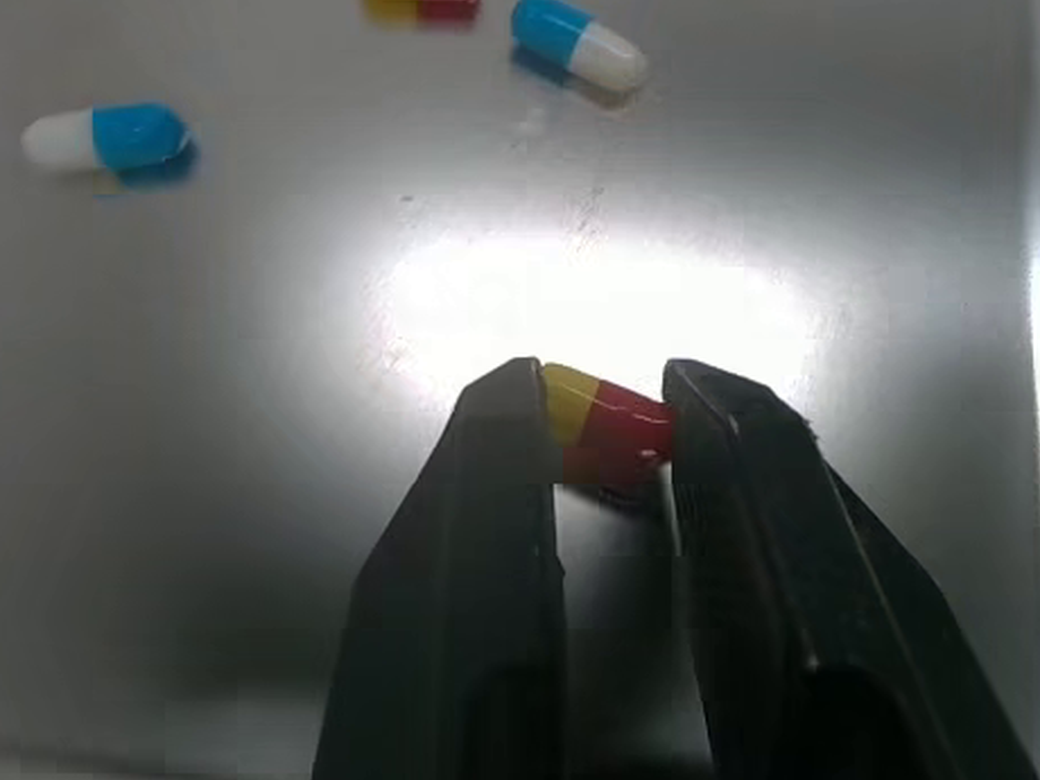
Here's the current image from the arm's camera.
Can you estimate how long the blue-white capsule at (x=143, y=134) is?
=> approximately 2.0 centimeters
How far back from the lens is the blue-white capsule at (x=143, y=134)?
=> approximately 11.1 centimeters
